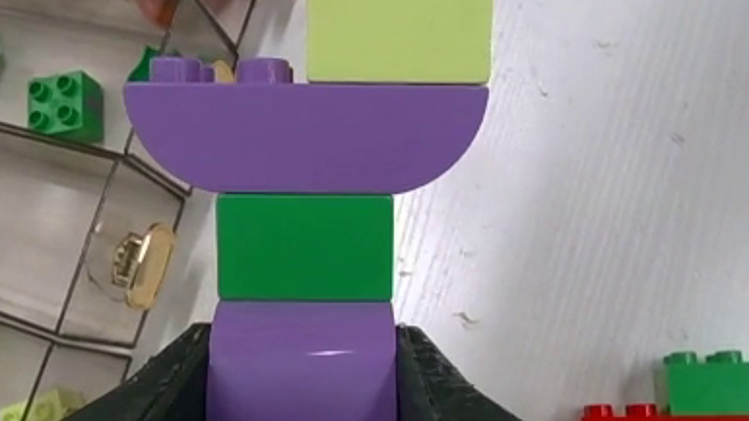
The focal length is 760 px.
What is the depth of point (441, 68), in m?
0.131
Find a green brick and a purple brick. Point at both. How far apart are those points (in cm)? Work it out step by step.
Green brick: at (282, 247), depth ~ 13.6 cm
Purple brick: at (299, 373), depth ~ 12.7 cm
Offset across the image ~ 2.1 cm
Depth offset = 13.6 - 12.7 = 0.9 cm
Total distance = sqrt(offset across the image**2 + depth offset**2) = sqrt(2.1**2 + 0.9**2) = 2.3 cm
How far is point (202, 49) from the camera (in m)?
0.355
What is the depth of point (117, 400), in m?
0.104
